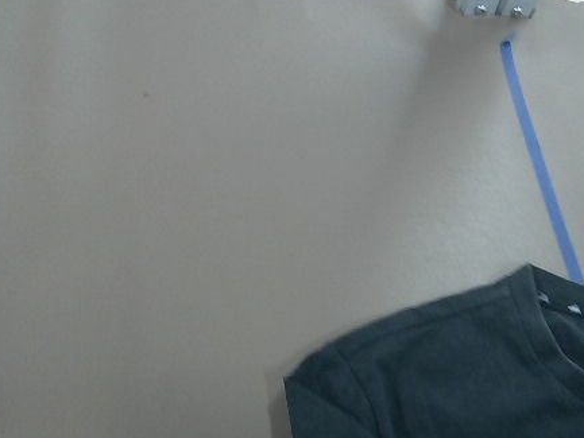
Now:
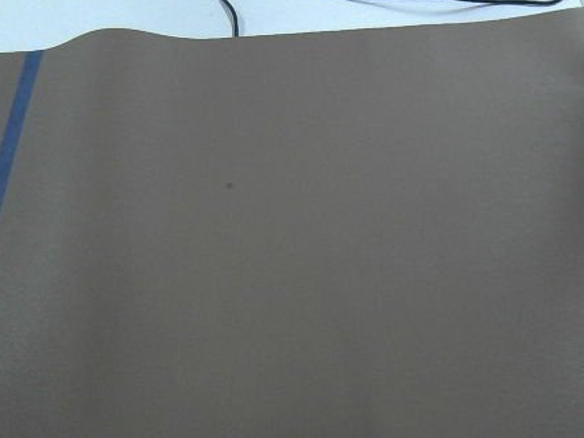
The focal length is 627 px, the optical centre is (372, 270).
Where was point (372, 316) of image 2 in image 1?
[251, 190]
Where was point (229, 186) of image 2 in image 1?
[146, 95]
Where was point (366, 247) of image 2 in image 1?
[248, 145]
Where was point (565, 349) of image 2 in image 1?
[379, 218]
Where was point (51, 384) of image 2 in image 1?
[14, 224]
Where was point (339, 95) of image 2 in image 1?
[231, 35]
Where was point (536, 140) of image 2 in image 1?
[374, 81]
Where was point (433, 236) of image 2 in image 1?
[296, 141]
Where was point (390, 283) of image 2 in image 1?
[264, 170]
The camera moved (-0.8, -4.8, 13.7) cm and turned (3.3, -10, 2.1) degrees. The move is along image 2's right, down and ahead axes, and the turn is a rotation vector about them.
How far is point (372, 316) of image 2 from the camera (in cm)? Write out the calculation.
Match in image 1: (251, 190)
Lens distortion: small
Corrected for the turn = (251, 190) rotated by (-3.3, 10, -2.1) degrees = (360, 230)
Shift in y = 230 - 316 = -86 px
Pixels from centre = 230 - 270 = -40 px
Depth = (focal length * move down - pixels from centre * move ahead) / shift = (627 * (-4.8) - (-40) * 13.7) / (-86) = (-3009.6 - (-548)) / (-86) = -2461.6 / (-86) = 28.6 cm
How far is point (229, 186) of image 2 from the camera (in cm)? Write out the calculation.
Match in image 1: (146, 95)
Lens distortion: small
Corrected for the turn = (146, 95) rotated by (-3.3, 10, -2.1) degrees = (260, 146)
Shift in y = 146 - 186 = -40 px
Pixels from centre = 146 - 270 = -124 px
Depth = (focal length * move down - pixels from centre * move ahead) / shift = (627 * (-4.8) - (-124) * 13.7) / (-40) = (-3009.6 - (-1698.8)) / (-40) = -1310.8 / (-40) = 32.8 cm
